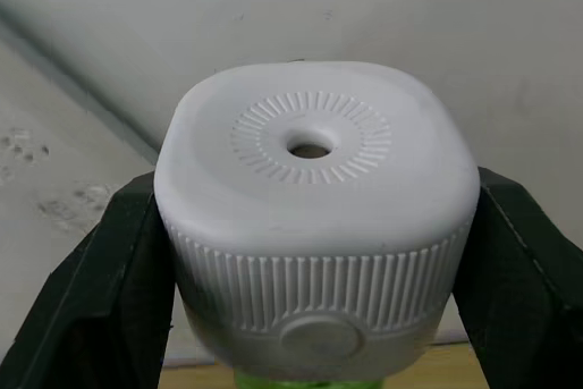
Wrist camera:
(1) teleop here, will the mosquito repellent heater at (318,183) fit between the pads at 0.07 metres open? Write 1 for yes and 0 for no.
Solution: 1
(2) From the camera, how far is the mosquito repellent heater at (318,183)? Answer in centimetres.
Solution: 7.3 centimetres
